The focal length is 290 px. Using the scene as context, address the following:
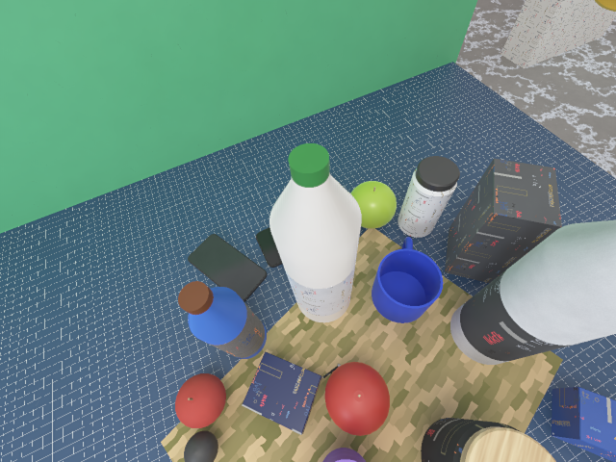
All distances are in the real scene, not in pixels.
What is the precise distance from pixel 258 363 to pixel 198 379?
0.284 ft

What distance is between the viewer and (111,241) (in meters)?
0.570

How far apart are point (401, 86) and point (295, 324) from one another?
2.091ft

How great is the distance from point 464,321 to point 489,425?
0.446 feet

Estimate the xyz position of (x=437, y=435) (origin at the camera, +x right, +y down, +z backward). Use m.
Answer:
(0.145, 0.230, -0.331)

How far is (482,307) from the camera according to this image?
343 mm

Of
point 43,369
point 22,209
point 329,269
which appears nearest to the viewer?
point 329,269

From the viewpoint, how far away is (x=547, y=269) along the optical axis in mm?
239

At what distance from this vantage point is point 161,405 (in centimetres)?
41.8

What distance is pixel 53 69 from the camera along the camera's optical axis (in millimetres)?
438

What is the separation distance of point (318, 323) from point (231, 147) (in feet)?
1.455

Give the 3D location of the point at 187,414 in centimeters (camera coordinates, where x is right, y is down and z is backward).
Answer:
(-14.8, 22.5, -36.1)

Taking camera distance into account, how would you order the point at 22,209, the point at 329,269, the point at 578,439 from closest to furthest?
1. the point at 329,269
2. the point at 578,439
3. the point at 22,209

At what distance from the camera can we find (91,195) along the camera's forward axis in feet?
2.050

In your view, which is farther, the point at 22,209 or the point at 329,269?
the point at 22,209

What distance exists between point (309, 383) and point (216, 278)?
0.750 feet

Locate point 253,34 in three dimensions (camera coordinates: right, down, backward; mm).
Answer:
(-96, -346, -518)

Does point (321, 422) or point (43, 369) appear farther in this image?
point (43, 369)

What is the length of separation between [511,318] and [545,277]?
0.239 feet

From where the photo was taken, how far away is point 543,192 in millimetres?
344

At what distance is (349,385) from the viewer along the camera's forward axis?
348 mm

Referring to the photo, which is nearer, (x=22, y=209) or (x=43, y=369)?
(x=43, y=369)

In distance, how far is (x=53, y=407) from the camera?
428 millimetres
